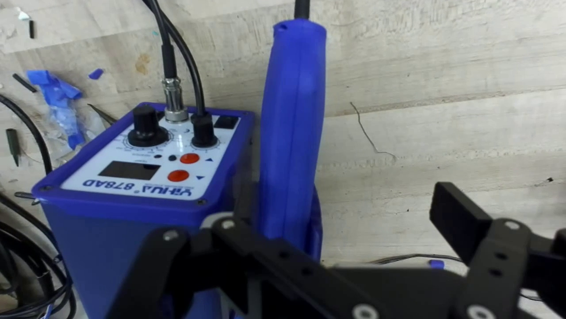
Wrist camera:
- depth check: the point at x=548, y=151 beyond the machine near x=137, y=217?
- yes
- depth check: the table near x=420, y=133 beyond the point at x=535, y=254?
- yes
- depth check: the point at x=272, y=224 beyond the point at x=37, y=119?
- no
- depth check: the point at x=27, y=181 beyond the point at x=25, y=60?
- yes
